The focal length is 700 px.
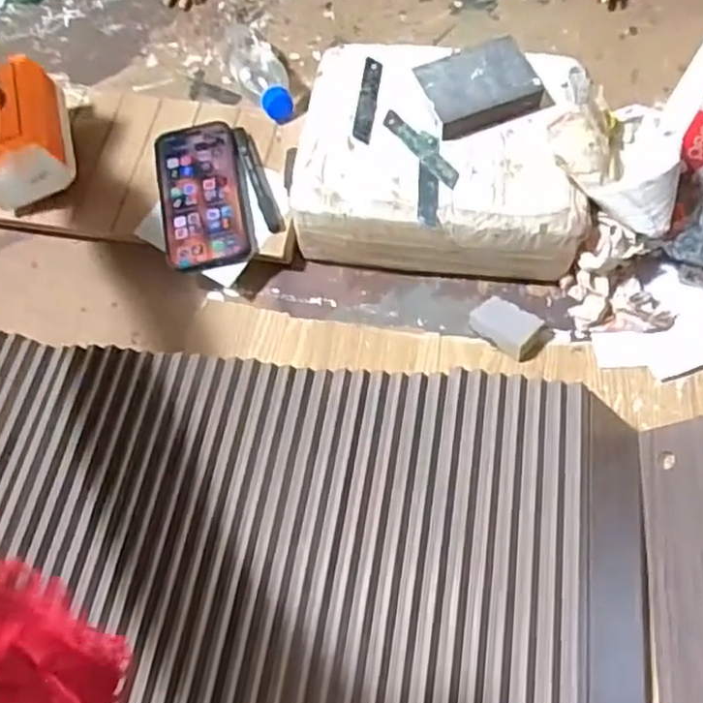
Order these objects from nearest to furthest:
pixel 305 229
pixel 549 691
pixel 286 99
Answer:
pixel 549 691 → pixel 305 229 → pixel 286 99

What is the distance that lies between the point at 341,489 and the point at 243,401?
104 mm

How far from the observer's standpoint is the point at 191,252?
2.210ft

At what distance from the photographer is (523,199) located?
0.605 meters

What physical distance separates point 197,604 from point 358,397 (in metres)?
0.185

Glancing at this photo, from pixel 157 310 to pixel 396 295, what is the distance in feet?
0.783

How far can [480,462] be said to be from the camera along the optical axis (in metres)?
0.506

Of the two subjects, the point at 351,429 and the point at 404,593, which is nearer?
the point at 404,593

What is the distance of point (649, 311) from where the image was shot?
24.95 inches

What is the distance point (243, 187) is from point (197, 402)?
258mm

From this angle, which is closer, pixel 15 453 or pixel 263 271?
pixel 15 453

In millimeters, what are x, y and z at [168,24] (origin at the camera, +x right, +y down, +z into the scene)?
(-221, -396, 857)

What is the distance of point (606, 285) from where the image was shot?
0.635 m

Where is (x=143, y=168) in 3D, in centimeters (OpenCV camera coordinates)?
(-21.4, -19.0, 73.0)

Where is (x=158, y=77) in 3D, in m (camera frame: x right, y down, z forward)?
(-0.225, -0.319, 0.824)

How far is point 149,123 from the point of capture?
0.752 m

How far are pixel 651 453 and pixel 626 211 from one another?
0.685 ft

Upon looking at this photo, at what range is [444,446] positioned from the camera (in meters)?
0.512

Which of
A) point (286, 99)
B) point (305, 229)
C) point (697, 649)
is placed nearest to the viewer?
point (697, 649)

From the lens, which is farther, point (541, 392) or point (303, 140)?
point (303, 140)

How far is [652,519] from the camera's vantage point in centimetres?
55.7

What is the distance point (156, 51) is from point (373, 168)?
38.5 cm

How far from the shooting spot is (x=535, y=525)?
48.1 cm
